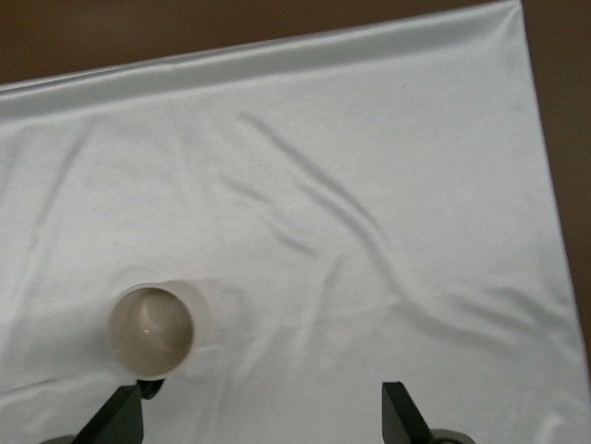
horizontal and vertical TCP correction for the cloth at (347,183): 3.2 inches right, 3.5 inches up.
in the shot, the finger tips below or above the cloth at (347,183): Below.
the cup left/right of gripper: Left.
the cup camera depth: 18.4 inches.
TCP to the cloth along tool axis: 12.9 inches.
